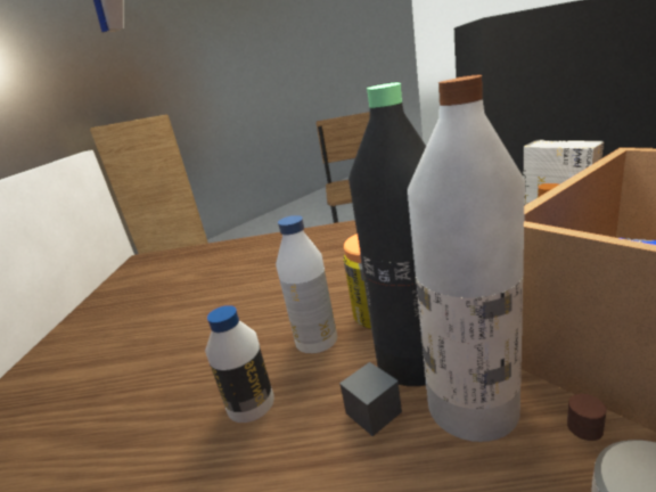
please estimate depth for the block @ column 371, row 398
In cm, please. The distance between the camera and the block @ column 371, row 398 comes out to 38.6 cm.
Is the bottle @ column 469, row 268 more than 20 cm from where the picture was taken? yes
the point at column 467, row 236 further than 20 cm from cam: yes
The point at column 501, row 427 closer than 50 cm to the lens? yes
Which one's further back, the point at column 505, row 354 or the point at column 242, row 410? Ranking the point at column 505, row 354 and the point at column 242, row 410 by depth, the farther comes out as the point at column 242, row 410.
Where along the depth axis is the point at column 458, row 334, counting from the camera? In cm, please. The point at column 458, row 334 lies at roughly 32.8 cm from the camera.
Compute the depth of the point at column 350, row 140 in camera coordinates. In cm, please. The camera is separated from the point at column 350, row 140 by 248.3 cm.
